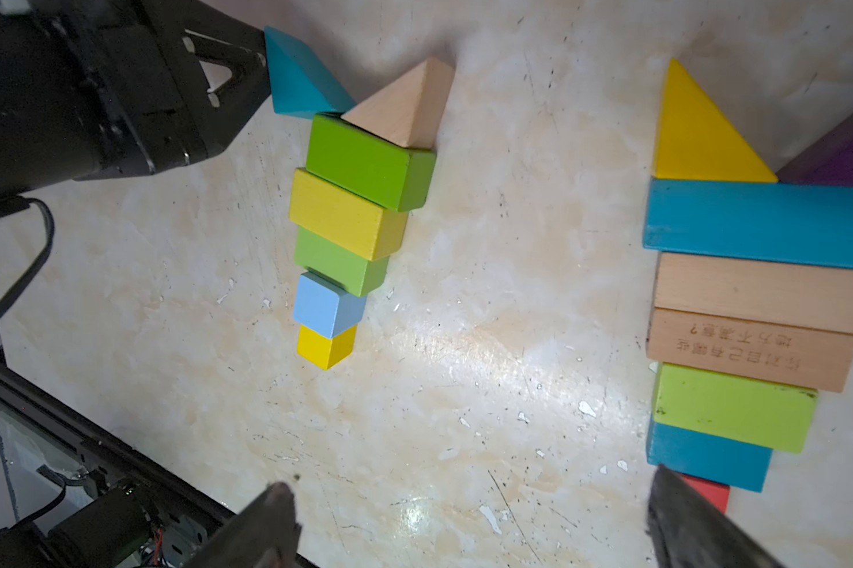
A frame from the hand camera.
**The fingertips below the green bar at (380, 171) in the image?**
Yes.

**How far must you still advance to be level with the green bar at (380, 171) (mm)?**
The green bar at (380, 171) is 137 mm ahead.

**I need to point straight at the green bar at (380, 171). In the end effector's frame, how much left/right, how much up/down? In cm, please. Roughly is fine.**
Move the gripper 5 cm to the left and 5 cm up.

